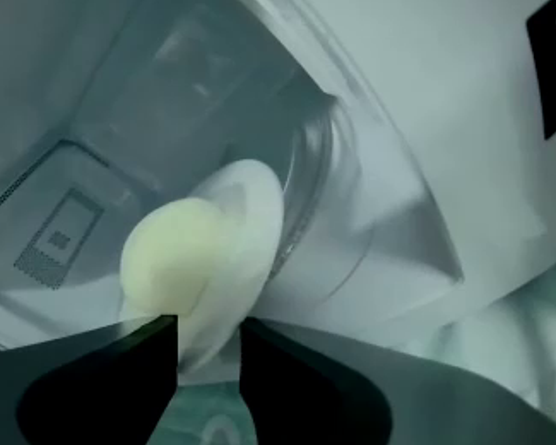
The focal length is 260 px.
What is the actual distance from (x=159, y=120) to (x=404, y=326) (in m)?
0.296

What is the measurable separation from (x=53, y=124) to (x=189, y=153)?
16.7 cm

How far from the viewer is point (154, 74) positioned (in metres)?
0.218

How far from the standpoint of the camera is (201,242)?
12.9 centimetres

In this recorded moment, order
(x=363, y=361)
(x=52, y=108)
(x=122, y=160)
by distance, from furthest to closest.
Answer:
(x=122, y=160)
(x=52, y=108)
(x=363, y=361)

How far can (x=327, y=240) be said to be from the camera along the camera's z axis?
0.361 ft

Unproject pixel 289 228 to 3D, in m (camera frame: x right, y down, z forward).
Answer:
(0.006, 0.003, 0.125)

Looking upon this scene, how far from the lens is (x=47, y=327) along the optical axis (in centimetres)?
16.9

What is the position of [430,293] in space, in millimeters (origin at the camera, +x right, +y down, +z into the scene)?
(47, 22, 78)

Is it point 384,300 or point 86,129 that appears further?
point 86,129

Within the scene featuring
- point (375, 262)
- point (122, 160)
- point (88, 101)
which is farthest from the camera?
point (122, 160)

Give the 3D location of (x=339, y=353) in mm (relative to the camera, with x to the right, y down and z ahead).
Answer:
(20, 40, 77)

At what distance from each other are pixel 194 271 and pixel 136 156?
25.2 cm

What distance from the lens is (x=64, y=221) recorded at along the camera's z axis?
0.786 feet

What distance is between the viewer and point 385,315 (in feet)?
0.283

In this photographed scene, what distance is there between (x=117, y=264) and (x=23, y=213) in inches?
4.82

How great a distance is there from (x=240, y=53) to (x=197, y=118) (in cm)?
9.1

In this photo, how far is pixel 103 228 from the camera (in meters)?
0.279

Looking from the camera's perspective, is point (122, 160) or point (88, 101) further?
point (122, 160)

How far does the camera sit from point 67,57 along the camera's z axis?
146 millimetres

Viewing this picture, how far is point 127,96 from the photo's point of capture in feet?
0.763

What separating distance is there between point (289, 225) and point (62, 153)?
31.2 centimetres

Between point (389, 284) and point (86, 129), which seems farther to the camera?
point (86, 129)
